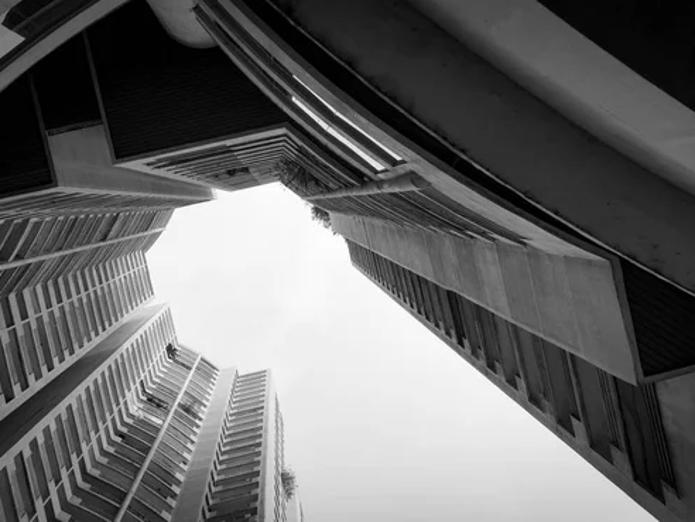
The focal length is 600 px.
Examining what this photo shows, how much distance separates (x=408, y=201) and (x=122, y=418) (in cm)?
4402

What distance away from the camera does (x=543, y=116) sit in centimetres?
608

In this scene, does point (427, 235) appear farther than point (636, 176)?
Yes

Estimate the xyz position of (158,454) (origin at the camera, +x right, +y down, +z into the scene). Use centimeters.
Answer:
(-1622, 1665, 5172)

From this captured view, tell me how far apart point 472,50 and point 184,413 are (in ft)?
209

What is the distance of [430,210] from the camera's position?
13295mm

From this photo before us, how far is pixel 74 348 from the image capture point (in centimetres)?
4190

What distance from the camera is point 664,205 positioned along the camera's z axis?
19.2ft

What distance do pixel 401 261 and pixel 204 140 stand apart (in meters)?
11.1

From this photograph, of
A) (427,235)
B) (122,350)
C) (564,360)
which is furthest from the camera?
(122,350)

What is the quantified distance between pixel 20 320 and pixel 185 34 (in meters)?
23.0

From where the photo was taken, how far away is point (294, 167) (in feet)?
110

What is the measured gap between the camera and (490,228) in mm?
9697

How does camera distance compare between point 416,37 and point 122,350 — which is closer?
point 416,37

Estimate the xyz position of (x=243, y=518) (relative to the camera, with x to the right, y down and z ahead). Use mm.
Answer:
(-7974, 19765, 46143)

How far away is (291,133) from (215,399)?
64.4 m

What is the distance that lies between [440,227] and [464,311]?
9.84m

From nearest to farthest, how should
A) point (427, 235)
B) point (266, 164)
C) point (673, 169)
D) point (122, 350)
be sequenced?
1. point (673, 169)
2. point (427, 235)
3. point (266, 164)
4. point (122, 350)

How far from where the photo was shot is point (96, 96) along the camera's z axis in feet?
62.4

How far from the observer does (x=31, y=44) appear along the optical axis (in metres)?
14.4

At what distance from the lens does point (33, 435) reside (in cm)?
3144

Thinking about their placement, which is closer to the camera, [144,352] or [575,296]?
[575,296]

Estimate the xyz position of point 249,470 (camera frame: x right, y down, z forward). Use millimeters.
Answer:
(-9366, 19965, 57313)
